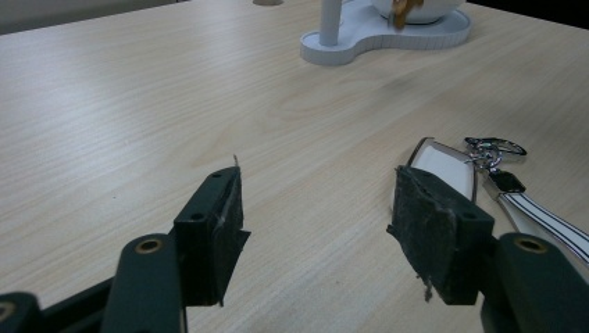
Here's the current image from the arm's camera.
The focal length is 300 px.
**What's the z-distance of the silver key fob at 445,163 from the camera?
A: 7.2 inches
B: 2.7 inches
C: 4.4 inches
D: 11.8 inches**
A

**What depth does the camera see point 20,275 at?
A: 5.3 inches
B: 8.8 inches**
A

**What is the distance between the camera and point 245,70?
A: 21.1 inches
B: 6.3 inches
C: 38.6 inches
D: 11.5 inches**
D

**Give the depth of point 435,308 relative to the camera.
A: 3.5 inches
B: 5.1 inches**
B

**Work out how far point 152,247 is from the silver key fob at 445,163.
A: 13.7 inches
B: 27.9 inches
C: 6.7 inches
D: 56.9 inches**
C

